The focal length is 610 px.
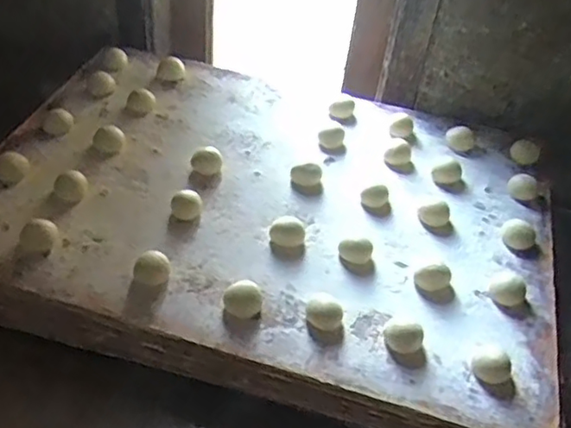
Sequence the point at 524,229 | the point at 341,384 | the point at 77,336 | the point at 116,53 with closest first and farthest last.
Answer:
the point at 341,384
the point at 77,336
the point at 524,229
the point at 116,53

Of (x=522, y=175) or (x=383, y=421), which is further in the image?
(x=522, y=175)

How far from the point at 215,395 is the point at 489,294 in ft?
0.887

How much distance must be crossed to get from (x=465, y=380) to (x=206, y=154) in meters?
0.356

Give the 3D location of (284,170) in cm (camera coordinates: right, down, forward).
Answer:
(-0.1, -5.0, 69.4)

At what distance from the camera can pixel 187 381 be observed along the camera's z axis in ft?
1.802

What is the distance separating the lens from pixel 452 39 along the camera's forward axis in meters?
0.775

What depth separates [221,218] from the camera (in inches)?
24.96

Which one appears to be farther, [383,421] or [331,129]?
[331,129]

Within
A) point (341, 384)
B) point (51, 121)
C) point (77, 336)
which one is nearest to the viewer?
point (341, 384)

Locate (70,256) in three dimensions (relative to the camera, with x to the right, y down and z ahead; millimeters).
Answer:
(-205, 41, 578)

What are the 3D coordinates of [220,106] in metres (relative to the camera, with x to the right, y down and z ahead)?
(-0.085, -0.141, 0.795)

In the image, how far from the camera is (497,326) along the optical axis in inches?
22.02

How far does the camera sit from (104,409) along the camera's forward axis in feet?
1.739

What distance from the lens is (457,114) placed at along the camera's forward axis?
0.837m

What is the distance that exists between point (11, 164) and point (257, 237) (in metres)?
0.279

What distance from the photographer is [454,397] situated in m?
0.501

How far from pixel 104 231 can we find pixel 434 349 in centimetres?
33.3

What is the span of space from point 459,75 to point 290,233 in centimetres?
35.5

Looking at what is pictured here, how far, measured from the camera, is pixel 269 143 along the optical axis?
73.6 centimetres

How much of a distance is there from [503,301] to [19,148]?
533mm

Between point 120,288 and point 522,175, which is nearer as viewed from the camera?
point 120,288

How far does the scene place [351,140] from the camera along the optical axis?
74.1 centimetres
